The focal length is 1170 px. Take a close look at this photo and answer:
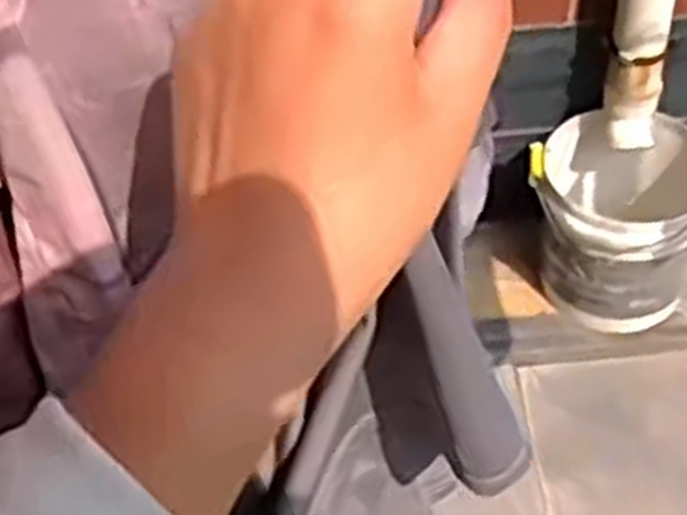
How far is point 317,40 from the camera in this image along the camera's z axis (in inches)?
10.13

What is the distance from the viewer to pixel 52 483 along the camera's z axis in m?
0.261

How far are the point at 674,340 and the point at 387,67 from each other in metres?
1.569

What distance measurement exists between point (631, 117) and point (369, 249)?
4.714 ft

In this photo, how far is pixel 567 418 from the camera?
64.70 inches

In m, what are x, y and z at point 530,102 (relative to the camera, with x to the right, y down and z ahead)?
(0.285, -0.237, 1.771)

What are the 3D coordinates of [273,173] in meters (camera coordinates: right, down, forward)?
(-0.015, -0.019, 0.264)

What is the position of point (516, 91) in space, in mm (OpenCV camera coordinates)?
(260, -249, 1744)

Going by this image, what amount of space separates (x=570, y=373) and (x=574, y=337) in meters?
0.061

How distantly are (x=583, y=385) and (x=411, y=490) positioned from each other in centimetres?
112.3

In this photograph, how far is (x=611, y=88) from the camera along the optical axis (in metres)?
1.640

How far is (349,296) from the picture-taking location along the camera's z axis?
26.8 centimetres

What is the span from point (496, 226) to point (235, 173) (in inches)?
61.21

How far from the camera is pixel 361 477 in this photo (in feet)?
1.796

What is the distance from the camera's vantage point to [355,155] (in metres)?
0.264

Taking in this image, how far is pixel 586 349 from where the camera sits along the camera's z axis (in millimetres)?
1705

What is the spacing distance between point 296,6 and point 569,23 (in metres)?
1.415

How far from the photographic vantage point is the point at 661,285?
1.670 metres
